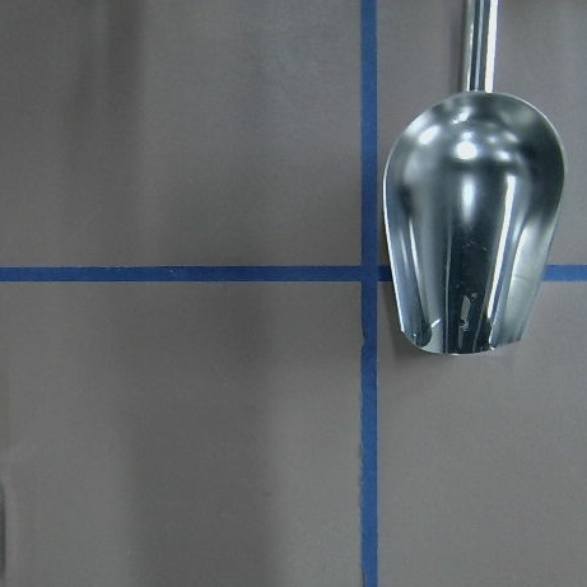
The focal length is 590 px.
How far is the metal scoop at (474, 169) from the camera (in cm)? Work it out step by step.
True size ≈ 16.5 cm
Opposite edges: (443, 352), (493, 64)
Size in pixels = √((493 − 443)² + (352 − 64)²) = 292 px
Depth = focal length × true size / size in pixels = 590 × 16.5 / 292 = 33.3 cm
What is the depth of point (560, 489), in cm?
35.3
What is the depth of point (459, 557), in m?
0.358
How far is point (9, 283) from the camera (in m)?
0.400
